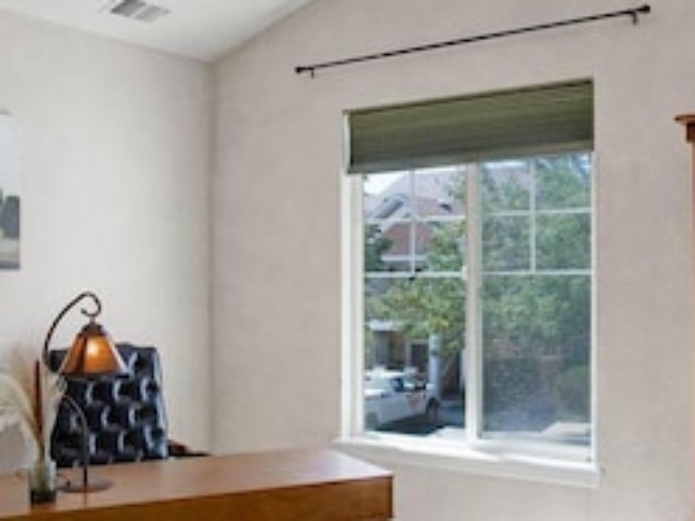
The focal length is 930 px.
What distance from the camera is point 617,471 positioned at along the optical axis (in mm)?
3288

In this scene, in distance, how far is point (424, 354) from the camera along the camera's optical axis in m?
3.98

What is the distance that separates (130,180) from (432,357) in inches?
60.6

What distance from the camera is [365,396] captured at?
13.6ft

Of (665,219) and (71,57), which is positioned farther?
(71,57)

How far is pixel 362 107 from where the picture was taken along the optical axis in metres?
4.05

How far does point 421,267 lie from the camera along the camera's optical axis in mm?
3977

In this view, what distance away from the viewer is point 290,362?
13.9ft

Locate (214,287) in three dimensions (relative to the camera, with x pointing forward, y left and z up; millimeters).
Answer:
(4514, 637, -135)

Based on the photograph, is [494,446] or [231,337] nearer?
[494,446]

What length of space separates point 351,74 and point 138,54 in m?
0.96

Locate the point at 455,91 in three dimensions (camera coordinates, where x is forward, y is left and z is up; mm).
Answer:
(3766, -437, 675)

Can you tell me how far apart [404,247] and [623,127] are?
3.64 ft

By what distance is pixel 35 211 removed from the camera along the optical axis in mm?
3762

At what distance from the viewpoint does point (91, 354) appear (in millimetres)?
2481

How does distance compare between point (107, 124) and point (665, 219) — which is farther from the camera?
point (107, 124)

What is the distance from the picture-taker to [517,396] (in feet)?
12.2

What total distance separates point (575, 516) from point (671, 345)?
74cm

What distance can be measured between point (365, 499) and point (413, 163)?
1663mm

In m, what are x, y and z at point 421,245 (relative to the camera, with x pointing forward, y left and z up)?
(3.97, -0.32, 0.06)

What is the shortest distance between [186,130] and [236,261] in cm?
66
